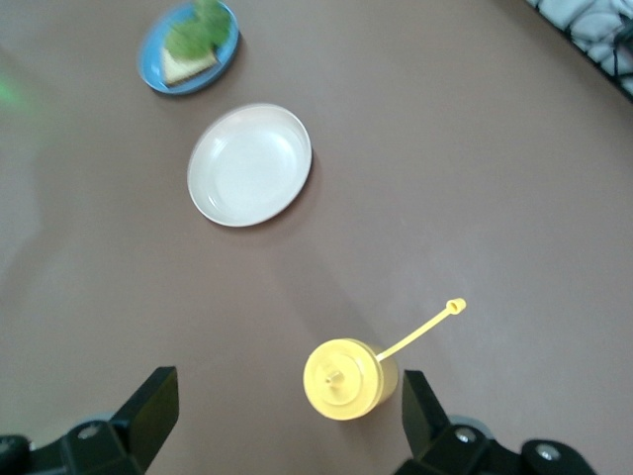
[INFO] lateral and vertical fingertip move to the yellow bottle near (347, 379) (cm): right by 3.4 and down by 6.2
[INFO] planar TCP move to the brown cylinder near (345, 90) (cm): not in the image
